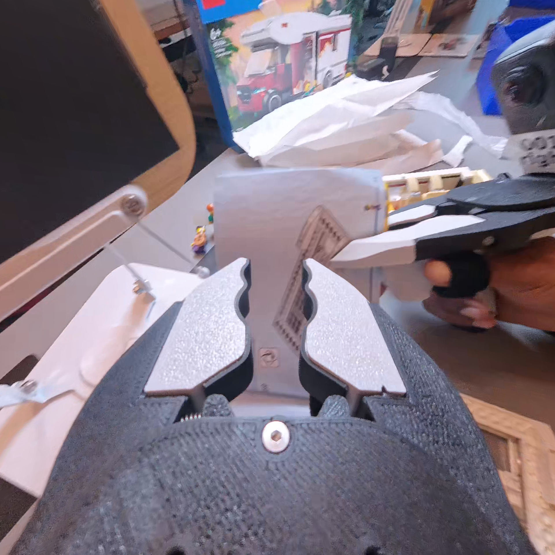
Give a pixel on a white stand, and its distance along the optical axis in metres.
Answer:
(90, 345), 0.254 metres

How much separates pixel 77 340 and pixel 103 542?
30.0 centimetres

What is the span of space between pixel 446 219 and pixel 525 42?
0.095m

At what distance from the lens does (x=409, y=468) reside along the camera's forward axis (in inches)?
1.79

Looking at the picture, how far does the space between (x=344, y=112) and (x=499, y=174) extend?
0.248 m

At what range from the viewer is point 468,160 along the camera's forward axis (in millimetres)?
362

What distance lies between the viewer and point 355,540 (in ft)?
0.123

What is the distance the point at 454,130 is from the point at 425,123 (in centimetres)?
5.2

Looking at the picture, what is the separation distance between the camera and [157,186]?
0.154 meters

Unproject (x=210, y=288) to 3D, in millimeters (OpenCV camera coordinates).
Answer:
(-29, 5, 102)

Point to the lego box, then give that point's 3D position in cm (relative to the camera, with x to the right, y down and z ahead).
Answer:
(285, 60), at (1.3, -35.0, 37.5)

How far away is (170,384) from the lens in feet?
0.210

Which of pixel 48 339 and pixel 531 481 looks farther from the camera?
pixel 48 339

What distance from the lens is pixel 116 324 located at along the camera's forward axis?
264 mm

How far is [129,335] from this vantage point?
25.0 centimetres

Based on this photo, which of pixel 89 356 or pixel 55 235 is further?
pixel 89 356

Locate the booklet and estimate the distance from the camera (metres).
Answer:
(270, 216), 0.168 metres

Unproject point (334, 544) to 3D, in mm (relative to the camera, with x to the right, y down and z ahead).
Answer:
(9, 43, 37)

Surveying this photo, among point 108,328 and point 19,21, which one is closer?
point 19,21

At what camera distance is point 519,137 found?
0.154 meters
